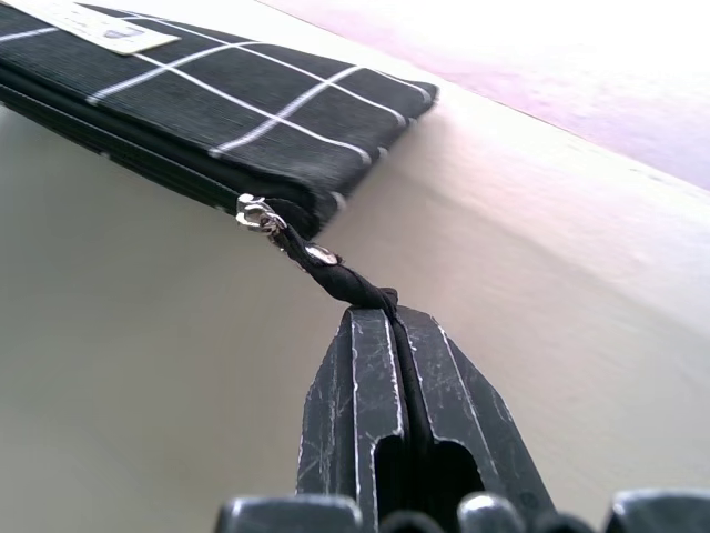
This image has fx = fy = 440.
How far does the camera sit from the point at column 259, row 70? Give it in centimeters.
16.2 cm

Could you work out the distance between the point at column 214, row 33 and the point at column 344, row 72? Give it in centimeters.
5.9 cm

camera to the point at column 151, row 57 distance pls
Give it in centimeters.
15.1 cm

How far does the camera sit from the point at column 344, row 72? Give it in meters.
0.180 m

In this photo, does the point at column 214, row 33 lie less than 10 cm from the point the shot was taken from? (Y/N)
N

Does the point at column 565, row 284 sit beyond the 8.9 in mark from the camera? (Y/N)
N

